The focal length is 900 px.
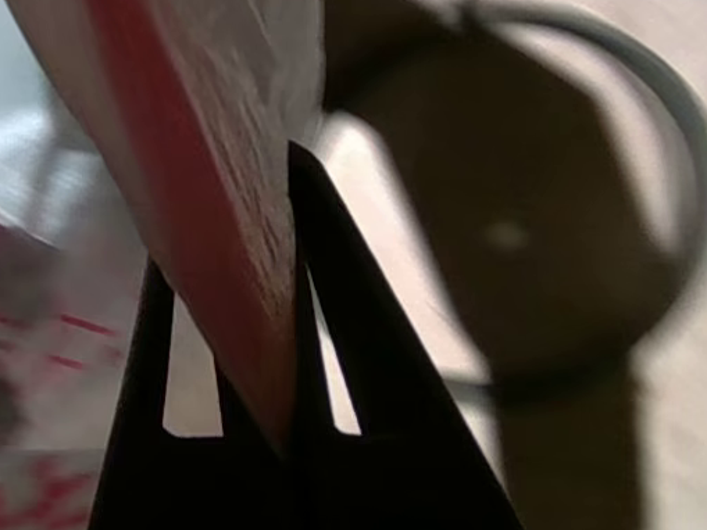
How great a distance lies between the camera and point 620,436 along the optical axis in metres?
0.64

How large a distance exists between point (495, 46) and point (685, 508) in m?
0.34

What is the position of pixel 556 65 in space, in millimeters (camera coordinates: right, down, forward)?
(115, -117, 545)

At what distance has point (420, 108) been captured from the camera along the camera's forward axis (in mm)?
548

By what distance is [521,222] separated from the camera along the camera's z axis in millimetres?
580

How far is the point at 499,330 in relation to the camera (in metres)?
0.61

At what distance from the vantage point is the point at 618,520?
26.14 inches

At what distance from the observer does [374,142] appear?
0.55 meters

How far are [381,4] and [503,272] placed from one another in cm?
18.5

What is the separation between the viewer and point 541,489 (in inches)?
25.69

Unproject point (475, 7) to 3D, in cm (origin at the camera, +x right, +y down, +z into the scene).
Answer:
(6.8, -14.9, 52.8)

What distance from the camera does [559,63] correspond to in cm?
54.5

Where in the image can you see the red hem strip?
[172,149]

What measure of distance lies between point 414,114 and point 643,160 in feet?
0.45
